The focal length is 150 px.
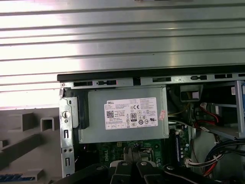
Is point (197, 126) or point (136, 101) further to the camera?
point (197, 126)

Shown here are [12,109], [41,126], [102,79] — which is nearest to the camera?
[102,79]

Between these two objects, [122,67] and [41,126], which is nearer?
[41,126]

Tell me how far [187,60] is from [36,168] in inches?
18.21

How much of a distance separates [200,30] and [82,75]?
0.342m

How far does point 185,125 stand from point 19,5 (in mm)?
510

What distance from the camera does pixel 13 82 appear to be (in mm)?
378

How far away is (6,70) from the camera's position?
37.8 cm

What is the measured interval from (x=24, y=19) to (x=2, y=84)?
0.173m

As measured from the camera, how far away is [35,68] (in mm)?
379

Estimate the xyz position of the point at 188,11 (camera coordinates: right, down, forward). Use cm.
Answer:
(17.3, -21.4, 39.2)

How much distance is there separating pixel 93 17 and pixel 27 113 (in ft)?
0.933

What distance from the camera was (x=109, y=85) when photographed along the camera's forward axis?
0.701 feet

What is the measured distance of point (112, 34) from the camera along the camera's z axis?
1.265ft

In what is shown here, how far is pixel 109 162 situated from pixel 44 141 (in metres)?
0.168

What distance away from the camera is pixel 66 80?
211 millimetres

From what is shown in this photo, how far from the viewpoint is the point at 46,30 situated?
0.382m

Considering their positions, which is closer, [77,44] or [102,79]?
[102,79]

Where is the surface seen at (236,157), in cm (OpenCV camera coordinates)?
(29.2, 16.2, 38.4)

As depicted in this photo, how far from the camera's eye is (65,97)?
21.0 cm

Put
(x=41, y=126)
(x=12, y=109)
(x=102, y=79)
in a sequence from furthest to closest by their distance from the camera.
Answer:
(x=12, y=109) > (x=41, y=126) > (x=102, y=79)

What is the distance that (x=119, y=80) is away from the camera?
0.703ft

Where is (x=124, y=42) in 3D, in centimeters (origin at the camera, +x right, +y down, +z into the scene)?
(0.5, -13.0, 38.6)
